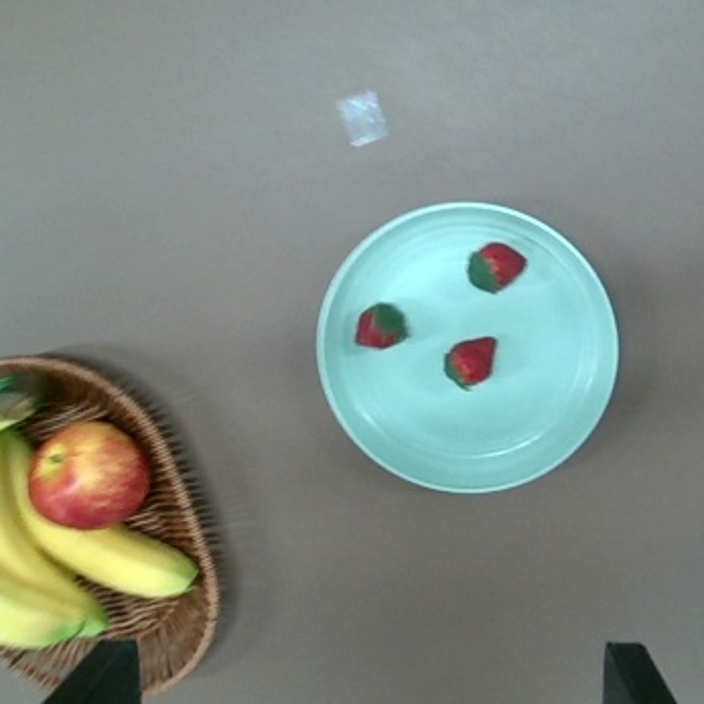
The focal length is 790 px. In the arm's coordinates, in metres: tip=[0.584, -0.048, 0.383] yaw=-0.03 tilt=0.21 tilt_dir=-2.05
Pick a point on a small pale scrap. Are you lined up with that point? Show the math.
Small pale scrap: pixel (362, 118)
Where the gripper would land: (460, 299)
Error right in the image ≈ -0.064 m
Error up in the image ≈ 0.119 m
Image right, in the arm's axes = (cos(yaw), sin(yaw)) = (cos(-0.03), sin(-0.03)) = (1.000, -0.030)
Image up, in the arm's axes = (-sin(yaw), cos(yaw)) = (0.030, 1.000)
Move = error right * image right + error up * image up = -0.064 * (1.000, -0.030) + 0.119 * (0.030, 1.000) = (-0.060, 0.121) m
Target = tip + move = (0.584, -0.048) + (-0.060, 0.121) = (0.524, 0.073) m
Length of the move = sqrt((-0.060)^2 + 0.121^2) = 0.135 m
Lined up (within 0.02 m)? 0.135 >= 0.02, so no
